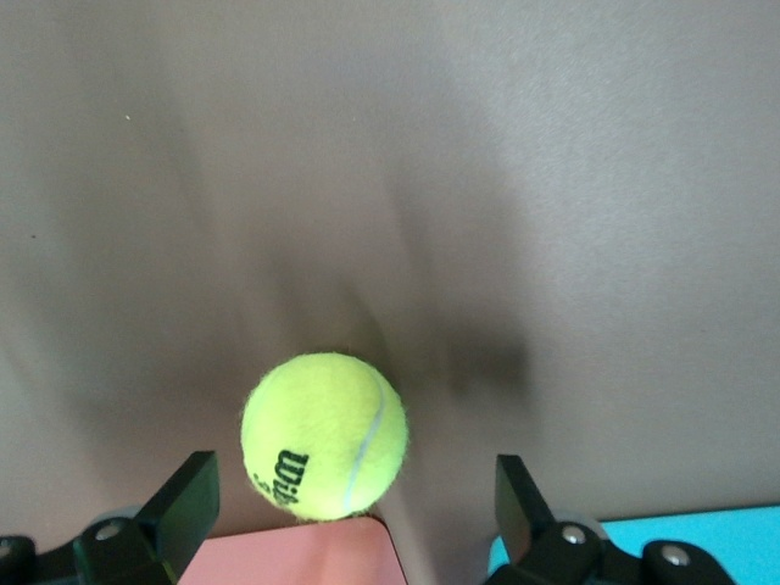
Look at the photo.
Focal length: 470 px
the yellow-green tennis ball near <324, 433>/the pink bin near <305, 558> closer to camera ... The yellow-green tennis ball
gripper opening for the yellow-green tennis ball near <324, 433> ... 6.5 centimeters
